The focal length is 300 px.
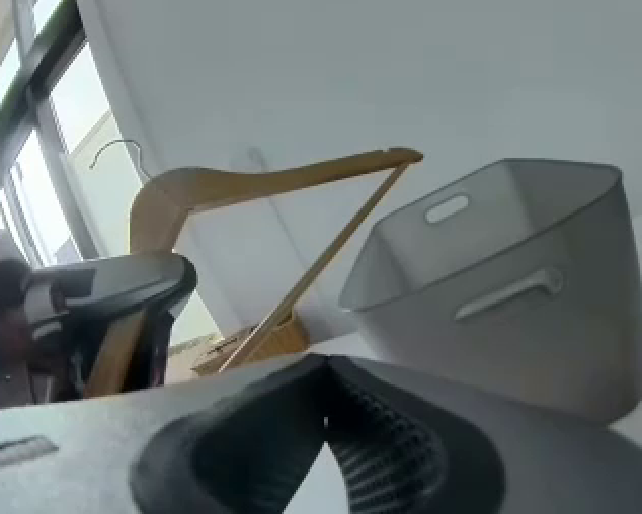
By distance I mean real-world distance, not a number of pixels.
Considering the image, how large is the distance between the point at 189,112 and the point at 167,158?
0.544ft

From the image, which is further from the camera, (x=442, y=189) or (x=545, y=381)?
(x=442, y=189)

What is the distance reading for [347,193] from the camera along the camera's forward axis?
74.4 cm

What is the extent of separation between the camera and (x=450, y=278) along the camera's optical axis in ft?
0.66

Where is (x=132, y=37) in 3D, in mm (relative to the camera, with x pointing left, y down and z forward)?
(643, -708, 763)

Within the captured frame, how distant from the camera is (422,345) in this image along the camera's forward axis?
0.23m

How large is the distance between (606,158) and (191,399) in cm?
89.1

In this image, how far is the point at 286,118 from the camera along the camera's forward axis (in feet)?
2.37

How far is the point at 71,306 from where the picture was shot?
0.503ft

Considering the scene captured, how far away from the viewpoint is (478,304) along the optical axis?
0.665ft

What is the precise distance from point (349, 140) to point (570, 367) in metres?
0.64

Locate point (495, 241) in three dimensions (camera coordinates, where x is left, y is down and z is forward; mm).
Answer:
(-311, -20, 503)

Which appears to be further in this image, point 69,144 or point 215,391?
point 69,144

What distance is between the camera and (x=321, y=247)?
81.1 cm

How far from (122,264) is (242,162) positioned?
0.68 metres

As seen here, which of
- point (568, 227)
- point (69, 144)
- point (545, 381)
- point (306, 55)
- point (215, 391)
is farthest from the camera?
point (69, 144)

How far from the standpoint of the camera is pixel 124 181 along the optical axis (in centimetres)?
133.3

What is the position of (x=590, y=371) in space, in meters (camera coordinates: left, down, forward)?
(-0.222, 0.105, 0.203)

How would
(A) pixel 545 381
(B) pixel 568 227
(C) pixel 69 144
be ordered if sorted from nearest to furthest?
(B) pixel 568 227, (A) pixel 545 381, (C) pixel 69 144

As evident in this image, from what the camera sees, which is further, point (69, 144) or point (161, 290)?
point (69, 144)

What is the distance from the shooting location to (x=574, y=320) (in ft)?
0.63

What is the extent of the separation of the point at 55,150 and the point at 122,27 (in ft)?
3.68

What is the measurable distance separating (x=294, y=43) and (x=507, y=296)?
755 millimetres
